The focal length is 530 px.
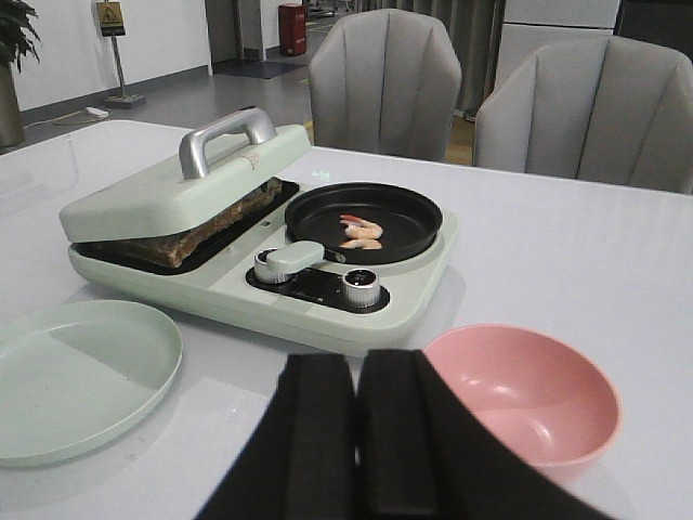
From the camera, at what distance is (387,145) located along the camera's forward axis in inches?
72.83

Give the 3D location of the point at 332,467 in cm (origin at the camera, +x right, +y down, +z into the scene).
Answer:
(-0.2, 3.2, 7.8)

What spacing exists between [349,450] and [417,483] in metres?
0.01

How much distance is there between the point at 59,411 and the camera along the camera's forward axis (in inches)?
16.14

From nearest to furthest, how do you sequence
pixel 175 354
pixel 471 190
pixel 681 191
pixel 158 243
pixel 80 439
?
pixel 80 439, pixel 175 354, pixel 158 243, pixel 471 190, pixel 681 191

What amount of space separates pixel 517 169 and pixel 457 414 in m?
1.27

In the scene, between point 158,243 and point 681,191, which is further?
point 681,191

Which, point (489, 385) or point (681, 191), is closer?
point (489, 385)

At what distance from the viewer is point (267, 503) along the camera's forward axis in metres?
0.07

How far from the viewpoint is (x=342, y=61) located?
5.689 ft

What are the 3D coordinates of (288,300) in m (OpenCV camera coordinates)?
(-0.046, 0.044, 0.445)

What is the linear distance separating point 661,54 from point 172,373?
120.4 cm

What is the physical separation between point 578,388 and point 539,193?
0.48 meters

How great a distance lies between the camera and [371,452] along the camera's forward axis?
8.2 cm

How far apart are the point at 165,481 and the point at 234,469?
12.89 inches

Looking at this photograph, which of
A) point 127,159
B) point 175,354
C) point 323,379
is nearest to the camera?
point 323,379

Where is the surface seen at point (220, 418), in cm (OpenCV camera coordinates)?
(-9.4, 13.1, 40.9)

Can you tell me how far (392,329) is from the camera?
0.42 meters

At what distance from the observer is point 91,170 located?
34.45 inches

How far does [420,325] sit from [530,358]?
0.12 metres

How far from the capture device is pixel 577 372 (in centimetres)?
39.1

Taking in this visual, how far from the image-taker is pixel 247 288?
0.46 m

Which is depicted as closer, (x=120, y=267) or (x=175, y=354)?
(x=175, y=354)
